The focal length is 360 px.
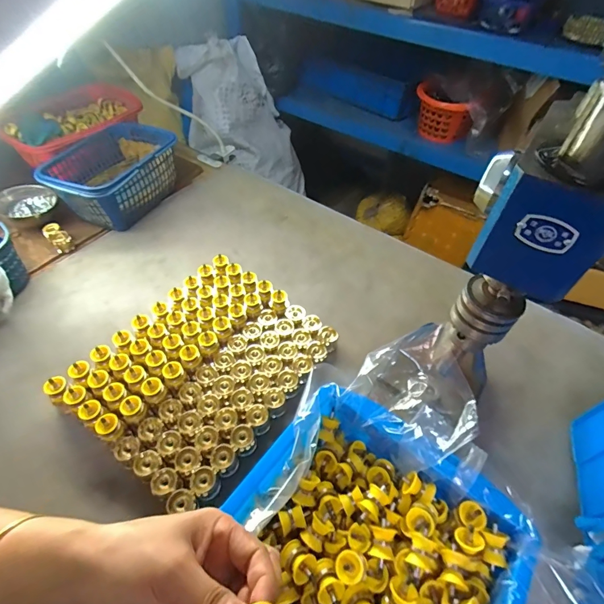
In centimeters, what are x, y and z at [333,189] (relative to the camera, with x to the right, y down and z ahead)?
(15.1, -54.1, 173.5)

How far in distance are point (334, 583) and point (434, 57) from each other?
119.0 centimetres

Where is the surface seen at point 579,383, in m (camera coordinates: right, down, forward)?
(0.427, 0.125, 0.557)

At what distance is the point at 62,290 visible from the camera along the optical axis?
2.010ft

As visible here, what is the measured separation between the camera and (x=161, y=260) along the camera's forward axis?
0.696 metres

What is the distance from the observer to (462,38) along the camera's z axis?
0.918 metres

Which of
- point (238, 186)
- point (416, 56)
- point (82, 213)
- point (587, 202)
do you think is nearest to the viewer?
point (587, 202)

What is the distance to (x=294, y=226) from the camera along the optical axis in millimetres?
758

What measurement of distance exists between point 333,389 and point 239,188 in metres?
0.571

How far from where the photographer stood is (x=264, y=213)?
2.551 ft

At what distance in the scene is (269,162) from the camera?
3.961ft

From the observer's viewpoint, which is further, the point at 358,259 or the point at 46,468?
the point at 358,259

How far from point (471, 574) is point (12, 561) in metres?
0.361

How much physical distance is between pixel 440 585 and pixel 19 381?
22.32 inches

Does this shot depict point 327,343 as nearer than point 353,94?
Yes

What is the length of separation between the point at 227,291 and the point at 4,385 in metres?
0.333

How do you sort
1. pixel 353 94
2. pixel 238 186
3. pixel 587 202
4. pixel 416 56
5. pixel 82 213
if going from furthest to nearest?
pixel 353 94 → pixel 416 56 → pixel 238 186 → pixel 82 213 → pixel 587 202

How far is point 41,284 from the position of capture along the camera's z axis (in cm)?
62.4

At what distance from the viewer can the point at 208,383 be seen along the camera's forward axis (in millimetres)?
497

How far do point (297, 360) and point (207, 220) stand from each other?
1.295 feet

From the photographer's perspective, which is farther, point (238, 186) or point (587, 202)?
point (238, 186)

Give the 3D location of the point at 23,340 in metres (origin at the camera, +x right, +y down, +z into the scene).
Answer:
(-0.427, 0.059, 0.555)

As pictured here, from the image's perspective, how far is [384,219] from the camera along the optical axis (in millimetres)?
1558
